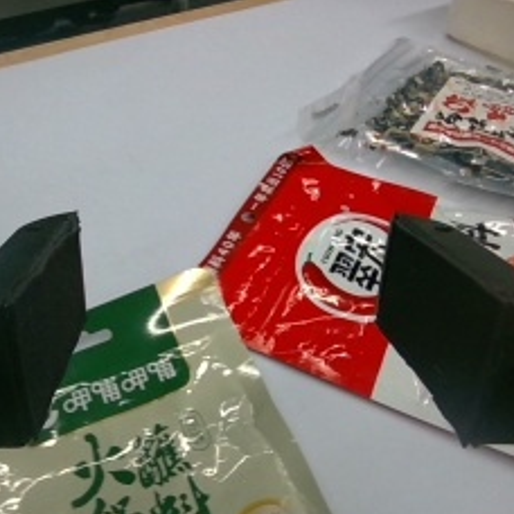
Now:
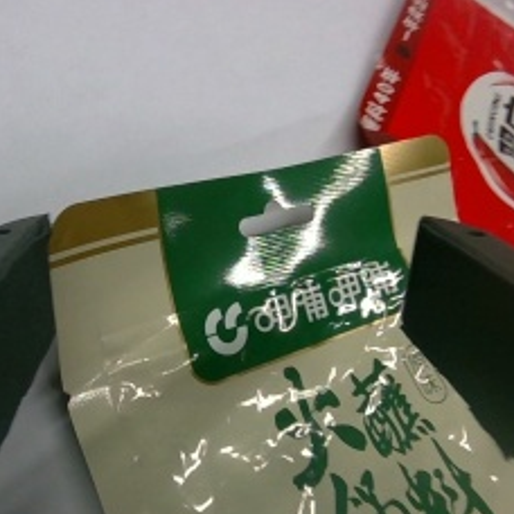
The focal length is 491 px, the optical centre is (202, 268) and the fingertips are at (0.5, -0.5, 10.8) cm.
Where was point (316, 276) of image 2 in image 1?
[114, 372]
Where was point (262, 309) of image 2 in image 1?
[69, 398]
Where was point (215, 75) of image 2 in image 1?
[105, 259]
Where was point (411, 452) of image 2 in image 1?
[167, 483]
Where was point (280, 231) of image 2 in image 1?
[91, 347]
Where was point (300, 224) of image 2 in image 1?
[105, 342]
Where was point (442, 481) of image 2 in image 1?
[184, 501]
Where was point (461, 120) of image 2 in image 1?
[295, 255]
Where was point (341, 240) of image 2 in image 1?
[140, 349]
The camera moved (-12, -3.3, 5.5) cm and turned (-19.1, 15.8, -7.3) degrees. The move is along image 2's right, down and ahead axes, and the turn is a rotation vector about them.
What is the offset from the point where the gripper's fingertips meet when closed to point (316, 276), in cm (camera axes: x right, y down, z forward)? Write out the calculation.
Same point in image 1: (114, 372)
Lens distortion: small
With the camera's turn undone = (114, 372) rotated by (19.1, -15.8, 7.3) degrees = (-39, 185)
Disparity in x = -39 - 316 = -355 px
Pixels from centre = -39 - 202 = -241 px
Depth = (focal length × move right - pixels from centre × move ahead) / disparity = (491 × (-12) - (-241) × 5.5) / (-355) = (-5892 - (-1325.5)) / (-355) = -4566.5 / (-355) = 12.9 cm
Right of the camera = (x - centre x) × depth / focal length = (316 - 202) × 12.9 / 491 = 3.0 cm
Down from the camera = (y - centre y) × depth / focal length = (276 - 268) × 12.9 / 491 = 0.2 cm
Offset = (right, down, depth) - fingertips = (3.0, 0.2, 12.9) - (0.5, -0.5, 10.8) = (2.5, 0.7, 2.1) cm
Between the fingers? no
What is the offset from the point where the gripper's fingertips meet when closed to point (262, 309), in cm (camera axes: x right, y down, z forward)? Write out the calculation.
Same point in image 1: (69, 398)
Lens distortion: small
With the camera's turn undone = (69, 398) rotated by (19.1, -15.8, 7.3) degrees = (-94, 207)
Disparity in x = -94 - 262 = -356 px
Pixels from centre = -94 - 202 = -296 px
Depth = (focal length × move right - pixels from centre × move ahead) / disparity = (491 × (-12) - (-296) × 5.5) / (-356) = (-5892 - (-1628)) / (-356) = -4264 / (-356) = 12.0 cm
Right of the camera = (x - centre x) × depth / focal length = (262 - 202) × 12.0 / 491 = 1.5 cm
Down from the camera = (y - centre y) × depth / focal length = (309 - 268) × 12.0 / 491 = 1.0 cm
Offset = (right, down, depth) - fingertips = (1.5, 1.0, 12.0) - (0.5, -0.5, 10.8) = (1.0, 1.5, 1.2) cm
Between the fingers? maybe
